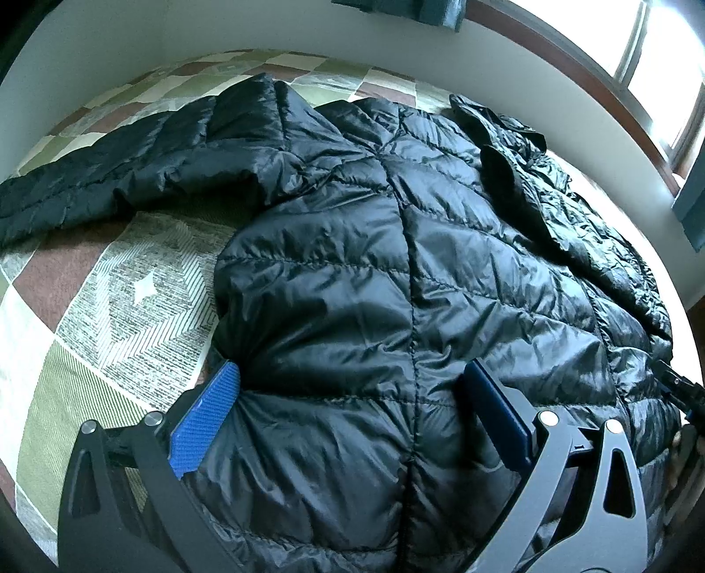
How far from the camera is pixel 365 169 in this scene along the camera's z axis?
0.17 m

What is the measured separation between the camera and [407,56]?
0.46 meters

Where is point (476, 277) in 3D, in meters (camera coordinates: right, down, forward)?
(0.067, -0.005, 0.136)

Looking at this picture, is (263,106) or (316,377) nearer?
(316,377)

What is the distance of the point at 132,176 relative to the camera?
0.12 m

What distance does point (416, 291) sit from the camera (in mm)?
123

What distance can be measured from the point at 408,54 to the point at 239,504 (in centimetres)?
75.2

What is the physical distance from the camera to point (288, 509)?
66 millimetres

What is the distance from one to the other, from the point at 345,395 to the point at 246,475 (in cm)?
4.8

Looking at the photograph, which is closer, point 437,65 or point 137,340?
point 137,340

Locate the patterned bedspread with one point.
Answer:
(110, 309)

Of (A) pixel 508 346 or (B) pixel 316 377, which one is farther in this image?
(A) pixel 508 346

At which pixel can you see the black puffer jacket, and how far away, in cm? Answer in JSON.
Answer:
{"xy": [397, 246], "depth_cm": 13.4}

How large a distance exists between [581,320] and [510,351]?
0.09 metres

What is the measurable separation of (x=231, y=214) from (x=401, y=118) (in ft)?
0.67

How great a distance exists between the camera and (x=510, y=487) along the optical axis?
0.07 metres

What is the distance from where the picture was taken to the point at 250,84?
188 millimetres

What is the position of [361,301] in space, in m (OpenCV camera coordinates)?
(0.004, 0.006, 0.112)

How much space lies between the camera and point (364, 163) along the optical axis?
6.71 inches
